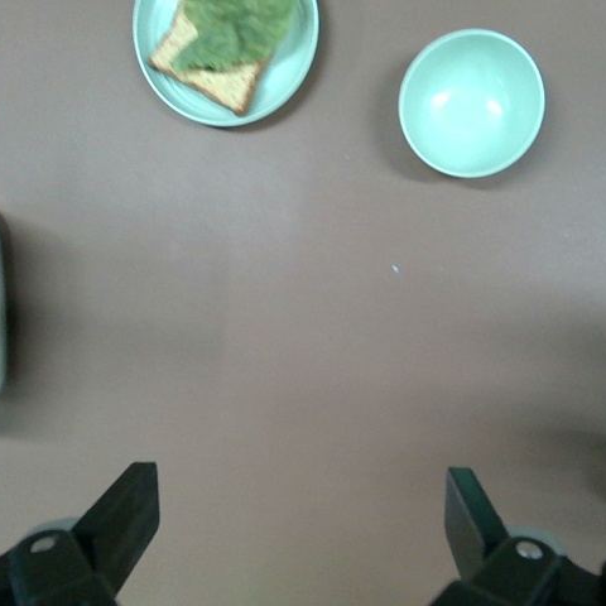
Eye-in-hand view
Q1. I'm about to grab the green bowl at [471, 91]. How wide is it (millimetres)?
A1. 135 mm

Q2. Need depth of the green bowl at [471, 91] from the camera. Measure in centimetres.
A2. 49.7 cm

